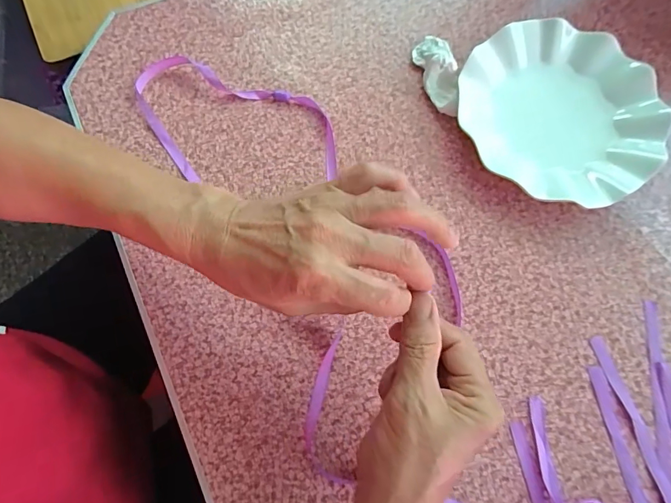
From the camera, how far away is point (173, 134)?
0.380m

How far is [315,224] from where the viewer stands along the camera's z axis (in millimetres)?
233

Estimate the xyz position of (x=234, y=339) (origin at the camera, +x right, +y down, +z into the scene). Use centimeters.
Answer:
(-8.1, 7.1, 33.3)

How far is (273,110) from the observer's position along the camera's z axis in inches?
15.53

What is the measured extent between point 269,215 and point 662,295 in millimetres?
340

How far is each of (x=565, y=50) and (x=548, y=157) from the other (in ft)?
0.377

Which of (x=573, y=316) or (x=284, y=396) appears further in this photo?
(x=573, y=316)

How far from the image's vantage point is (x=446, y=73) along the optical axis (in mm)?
397

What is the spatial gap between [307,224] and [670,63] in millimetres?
439

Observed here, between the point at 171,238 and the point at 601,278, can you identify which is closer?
the point at 171,238

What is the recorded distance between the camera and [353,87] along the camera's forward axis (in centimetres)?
40.7

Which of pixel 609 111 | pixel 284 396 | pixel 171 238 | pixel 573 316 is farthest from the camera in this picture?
pixel 609 111

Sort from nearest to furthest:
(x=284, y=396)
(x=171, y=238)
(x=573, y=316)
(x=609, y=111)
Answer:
(x=171, y=238) < (x=284, y=396) < (x=573, y=316) < (x=609, y=111)

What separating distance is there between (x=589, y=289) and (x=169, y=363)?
351 mm

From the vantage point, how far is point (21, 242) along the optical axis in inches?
42.51

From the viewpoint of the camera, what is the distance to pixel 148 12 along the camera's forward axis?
1.360 feet

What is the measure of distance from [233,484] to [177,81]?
1.167 feet

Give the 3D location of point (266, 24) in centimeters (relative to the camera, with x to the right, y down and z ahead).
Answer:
(-7.1, -23.2, 42.2)

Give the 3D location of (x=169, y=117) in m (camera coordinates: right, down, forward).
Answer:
(-0.157, -0.126, 0.385)

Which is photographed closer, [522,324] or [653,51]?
[522,324]

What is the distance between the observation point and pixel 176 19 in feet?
1.366

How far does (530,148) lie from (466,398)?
0.817 feet

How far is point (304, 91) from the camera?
401 mm
